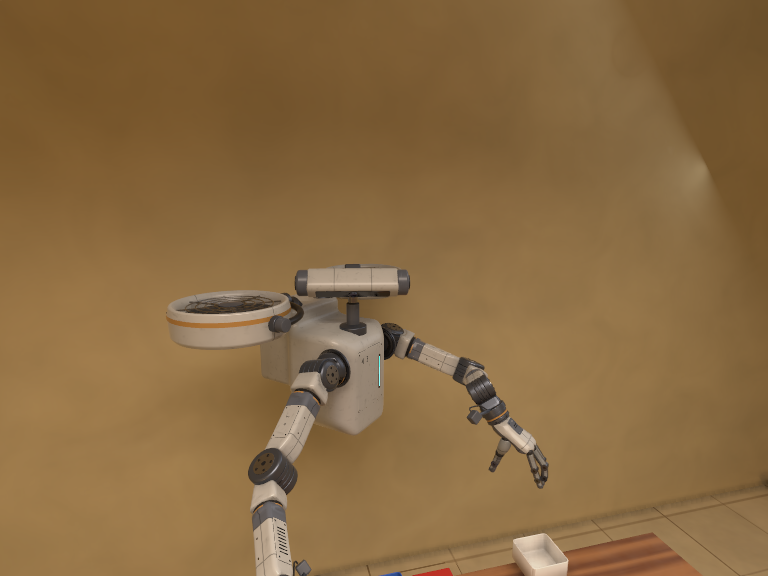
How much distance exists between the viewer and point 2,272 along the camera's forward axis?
1.559 meters

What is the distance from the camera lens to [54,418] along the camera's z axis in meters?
1.690

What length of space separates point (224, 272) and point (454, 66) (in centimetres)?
122.7

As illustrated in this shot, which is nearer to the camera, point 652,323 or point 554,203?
point 554,203

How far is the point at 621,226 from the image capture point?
2.172 metres

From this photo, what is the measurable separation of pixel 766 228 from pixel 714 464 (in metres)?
1.379

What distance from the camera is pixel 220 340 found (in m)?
0.986

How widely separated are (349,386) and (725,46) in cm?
238.1

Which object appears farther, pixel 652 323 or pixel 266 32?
pixel 652 323

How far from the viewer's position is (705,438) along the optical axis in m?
2.595

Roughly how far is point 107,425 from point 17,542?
56.6 cm

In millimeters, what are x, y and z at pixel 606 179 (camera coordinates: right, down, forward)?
(1034, -504, 2101)

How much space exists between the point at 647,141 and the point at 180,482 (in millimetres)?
2562

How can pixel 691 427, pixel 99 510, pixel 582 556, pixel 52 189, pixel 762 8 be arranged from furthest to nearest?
pixel 691 427, pixel 762 8, pixel 99 510, pixel 52 189, pixel 582 556

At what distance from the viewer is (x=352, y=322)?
50.80 inches

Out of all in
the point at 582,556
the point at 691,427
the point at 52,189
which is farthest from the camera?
the point at 691,427

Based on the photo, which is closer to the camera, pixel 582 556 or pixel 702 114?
pixel 582 556

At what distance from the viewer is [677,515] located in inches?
99.41

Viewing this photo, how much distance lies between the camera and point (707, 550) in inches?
89.54

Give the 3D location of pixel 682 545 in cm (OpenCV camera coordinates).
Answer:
(152.2, 131.3, 230.6)

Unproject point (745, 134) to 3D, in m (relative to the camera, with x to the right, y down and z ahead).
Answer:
(1.803, -0.766, 2.256)

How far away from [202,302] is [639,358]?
2190 mm

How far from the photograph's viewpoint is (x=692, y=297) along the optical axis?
7.775 ft
